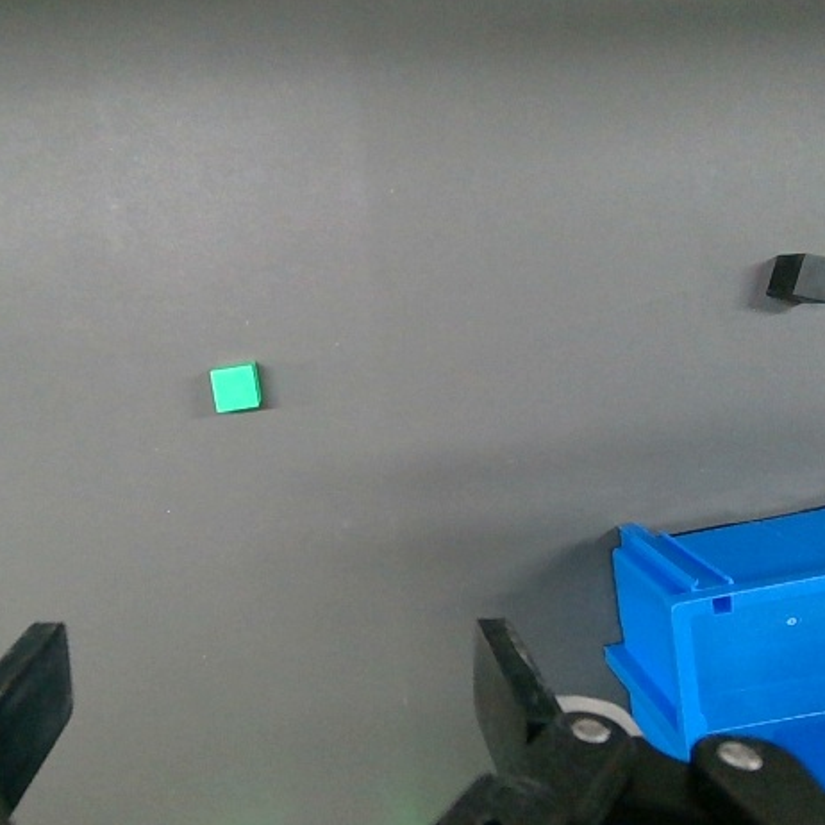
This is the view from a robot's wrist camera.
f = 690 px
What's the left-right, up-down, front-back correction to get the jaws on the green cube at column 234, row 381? left: 2.3 inches, then up: 1.8 inches, then forward: 16.2 inches
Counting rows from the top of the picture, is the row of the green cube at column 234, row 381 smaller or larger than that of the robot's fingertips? smaller
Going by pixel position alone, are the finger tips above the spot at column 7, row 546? no
